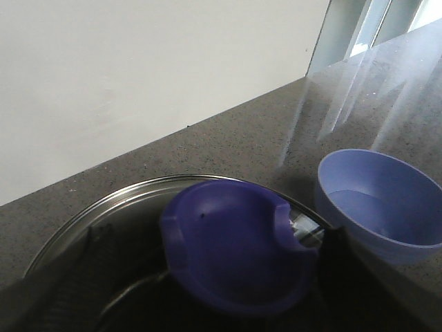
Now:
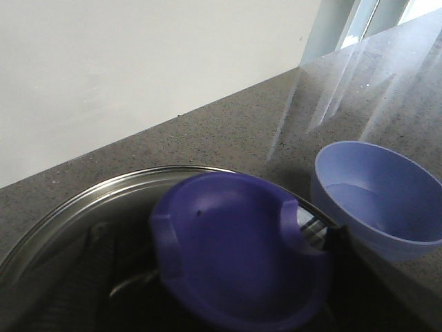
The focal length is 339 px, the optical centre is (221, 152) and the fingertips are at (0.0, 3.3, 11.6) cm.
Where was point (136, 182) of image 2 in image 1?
[148, 190]
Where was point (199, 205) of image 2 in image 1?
[202, 208]
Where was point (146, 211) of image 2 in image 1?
[155, 216]
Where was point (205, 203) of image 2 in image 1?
[208, 207]
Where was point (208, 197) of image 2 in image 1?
[210, 202]
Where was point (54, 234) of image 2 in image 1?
[75, 239]
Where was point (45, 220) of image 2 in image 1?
[66, 226]
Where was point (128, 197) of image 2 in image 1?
[142, 203]
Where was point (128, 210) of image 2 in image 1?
[138, 214]
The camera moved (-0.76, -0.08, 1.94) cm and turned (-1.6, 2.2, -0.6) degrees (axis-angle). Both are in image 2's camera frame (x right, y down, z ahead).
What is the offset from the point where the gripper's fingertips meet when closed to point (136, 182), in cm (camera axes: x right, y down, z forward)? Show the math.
In image 1: (148, 190)
Lens distortion: small
With the camera's turn undone = (148, 190) rotated by (1.6, -2.2, 0.6) degrees = (134, 180)
Disparity in x = 134 - 136 = -2 px, too small to triangulate
Estimated depth ≈ 19.2 cm
Right of the camera = (x - centre x) · depth / focal length = (136 - 221) · 19.2 / 339 = -4.8 cm
Down from the camera = (y - centre y) · depth / focal length = (182 - 152) · 19.2 / 339 = 1.7 cm
Offset = (right, down, depth) - fingertips = (-4.8, 1.7, 19.2) - (0.0, 3.3, 11.6) = (-4.8, -1.6, 7.6) cm
Between the fingers? no
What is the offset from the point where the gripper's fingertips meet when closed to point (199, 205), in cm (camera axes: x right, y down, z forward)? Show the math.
In image 1: (202, 208)
Lens distortion: small, but there's too little parallax to triangulate reliably
Estimated depth ≈ 12.9 cm
Right of the camera = (x - centre x) · depth / focal length = (199 - 221) · 12.9 / 339 = -0.8 cm
Down from the camera = (y - centre y) · depth / focal length = (205 - 152) · 12.9 / 339 = 2.0 cm
Offset = (right, down, depth) - fingertips = (-0.8, 2.0, 12.9) - (0.0, 3.3, 11.6) = (-0.8, -1.3, 1.3) cm
Between the fingers? no
